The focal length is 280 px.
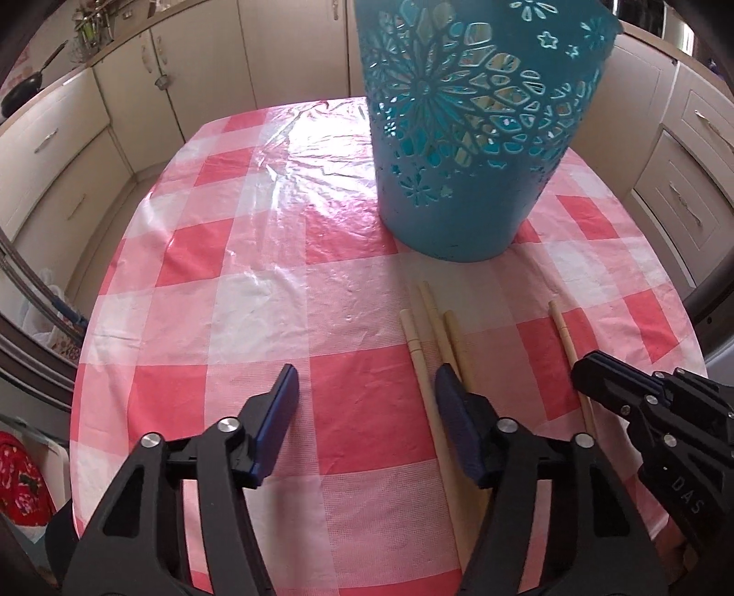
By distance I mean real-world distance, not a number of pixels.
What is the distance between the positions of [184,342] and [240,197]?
0.12 m

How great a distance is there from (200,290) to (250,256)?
39mm

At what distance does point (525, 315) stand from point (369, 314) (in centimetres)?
8.9

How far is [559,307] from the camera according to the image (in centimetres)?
14.4

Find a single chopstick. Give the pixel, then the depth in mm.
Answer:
(567, 342), 128 mm

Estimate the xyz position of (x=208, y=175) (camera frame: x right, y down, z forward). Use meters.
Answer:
(-0.149, -0.116, 0.221)

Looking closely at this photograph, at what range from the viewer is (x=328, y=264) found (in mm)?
163

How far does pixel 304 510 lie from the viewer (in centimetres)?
9.2

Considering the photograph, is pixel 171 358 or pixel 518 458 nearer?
pixel 518 458

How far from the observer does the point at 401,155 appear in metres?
0.12

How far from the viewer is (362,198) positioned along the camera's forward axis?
195 mm

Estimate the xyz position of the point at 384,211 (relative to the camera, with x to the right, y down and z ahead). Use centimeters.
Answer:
(1.2, -5.4, 17.0)

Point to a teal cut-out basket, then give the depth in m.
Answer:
(473, 138), 0.091 m

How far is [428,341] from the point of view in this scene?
13.6 cm

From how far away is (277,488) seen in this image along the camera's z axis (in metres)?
0.10

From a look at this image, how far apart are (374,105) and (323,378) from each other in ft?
0.44

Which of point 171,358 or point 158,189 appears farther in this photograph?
point 158,189

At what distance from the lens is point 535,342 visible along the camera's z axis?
0.13 metres

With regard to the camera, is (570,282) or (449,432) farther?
(570,282)
